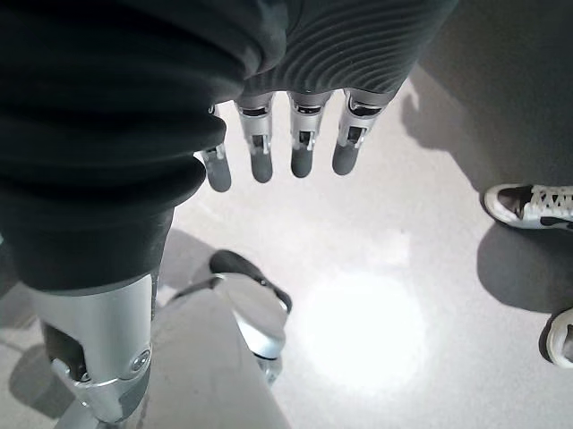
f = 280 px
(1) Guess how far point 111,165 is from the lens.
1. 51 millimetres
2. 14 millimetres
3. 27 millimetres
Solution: 1.
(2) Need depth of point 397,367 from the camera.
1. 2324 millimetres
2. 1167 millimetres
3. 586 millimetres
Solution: 3.
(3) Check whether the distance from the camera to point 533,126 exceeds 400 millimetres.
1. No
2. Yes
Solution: 2.
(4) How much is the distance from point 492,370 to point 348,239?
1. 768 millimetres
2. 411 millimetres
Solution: 2.
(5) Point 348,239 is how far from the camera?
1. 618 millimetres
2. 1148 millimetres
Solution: 1.
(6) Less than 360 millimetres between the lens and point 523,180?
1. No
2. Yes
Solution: 1.
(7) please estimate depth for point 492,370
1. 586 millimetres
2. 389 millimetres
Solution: 1.
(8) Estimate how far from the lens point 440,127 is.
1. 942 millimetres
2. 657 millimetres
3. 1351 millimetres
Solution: 2.
